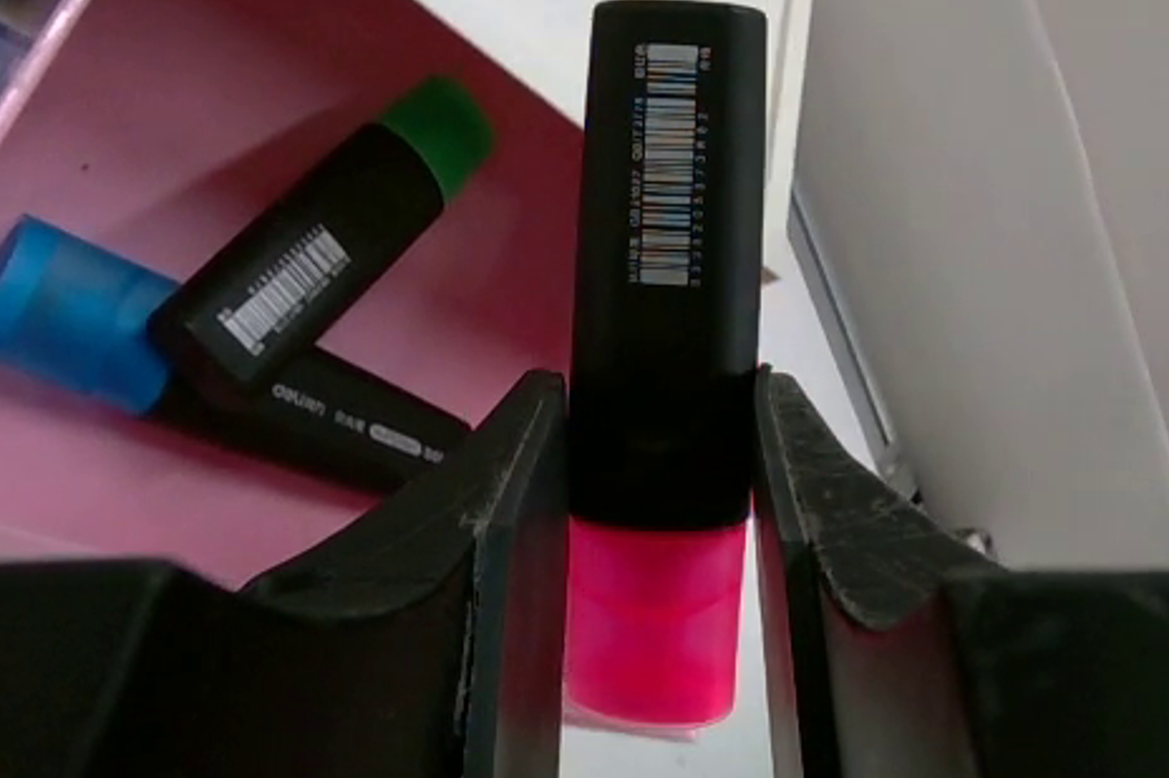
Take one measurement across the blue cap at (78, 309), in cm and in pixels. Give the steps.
Real size ≈ 2.5 cm
Opposite edges: (49, 382), (104, 249)
Apparent size = √((104 - 49)² + (382 - 249)²) = 144 px
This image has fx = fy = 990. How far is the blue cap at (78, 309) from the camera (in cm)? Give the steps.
Distance from the camera = focal length · real size / apparent size = 990 · 2.5 / 144 = 17.2 cm
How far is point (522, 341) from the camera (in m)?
0.271
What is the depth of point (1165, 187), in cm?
50.9
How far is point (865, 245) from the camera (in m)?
0.607
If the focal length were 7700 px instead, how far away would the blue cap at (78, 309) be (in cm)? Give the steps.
Distance from the camera = focal length · real size / apparent size = 7700 · 2.5 / 144 = 133.7 cm
